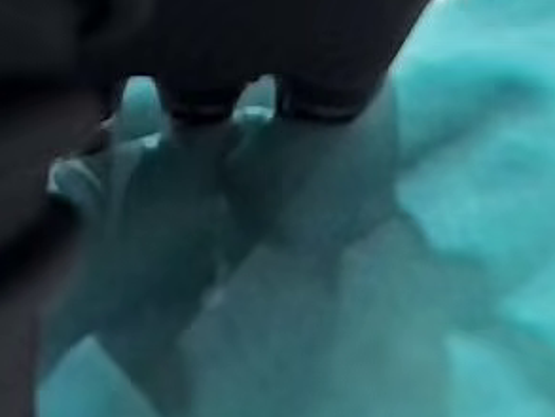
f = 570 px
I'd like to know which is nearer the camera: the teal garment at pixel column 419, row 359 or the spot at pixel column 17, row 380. the spot at pixel column 17, row 380
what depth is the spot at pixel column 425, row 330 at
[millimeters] 112 millimeters
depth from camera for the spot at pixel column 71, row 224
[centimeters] 5.8 centimeters
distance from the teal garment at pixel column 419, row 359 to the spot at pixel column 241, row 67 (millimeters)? 66 millimeters
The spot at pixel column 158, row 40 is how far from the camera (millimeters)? 66 millimeters
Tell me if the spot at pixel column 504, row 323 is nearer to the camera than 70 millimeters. no
